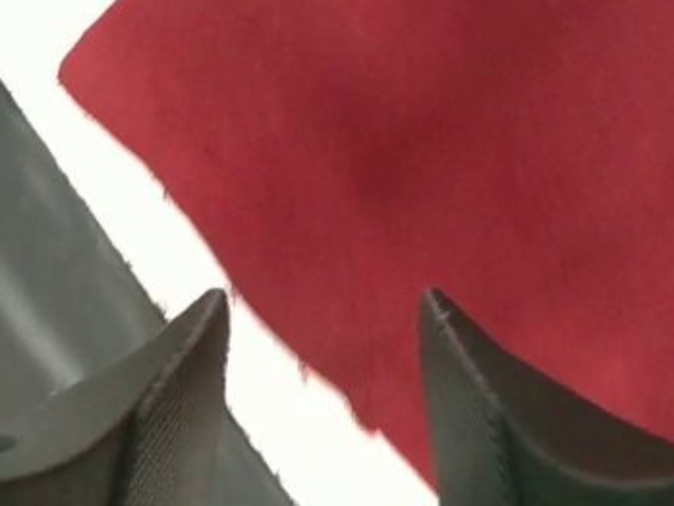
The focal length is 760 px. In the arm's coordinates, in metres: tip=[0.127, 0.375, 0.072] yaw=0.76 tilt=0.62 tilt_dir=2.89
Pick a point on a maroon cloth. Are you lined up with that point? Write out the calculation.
Maroon cloth: pixel (557, 29)
Going straight down, the gripper lands at: (397, 215)
Gap right in the image: about 0.035 m
Gap up in the image: about 0.048 m
Image right, in the arm's axes = (cos(yaw), sin(yaw)) = (cos(0.76), sin(0.76)) = (0.725, 0.689)
Image up, in the arm's axes = (-sin(yaw), cos(yaw)) = (-0.689, 0.725)
Move = gap right * image right + gap up * image up = 0.035 * (0.725, 0.689) + 0.048 * (-0.689, 0.725) = (-0.008, 0.059) m
New position = tip + move = (0.127, 0.375) + (-0.008, 0.059) = (0.119, 0.434) m
Length of the move = sqrt((-0.008)^2 + 0.059^2) = 0.060 m
Lined up (within 0.02 m)? 0.060 >= 0.02, so no
